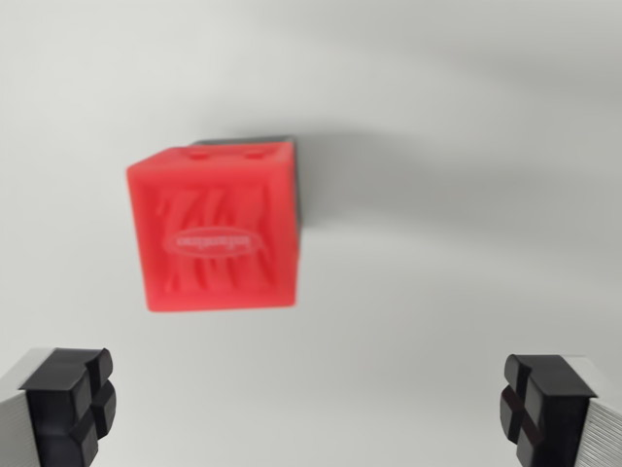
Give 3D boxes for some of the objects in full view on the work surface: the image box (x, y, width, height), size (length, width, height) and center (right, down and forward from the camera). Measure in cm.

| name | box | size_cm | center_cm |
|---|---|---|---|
| red cube block | [127, 138, 173, 173] | [5.6, 5.3, 10.7] | [-3.1, -1.4, 22.3] |

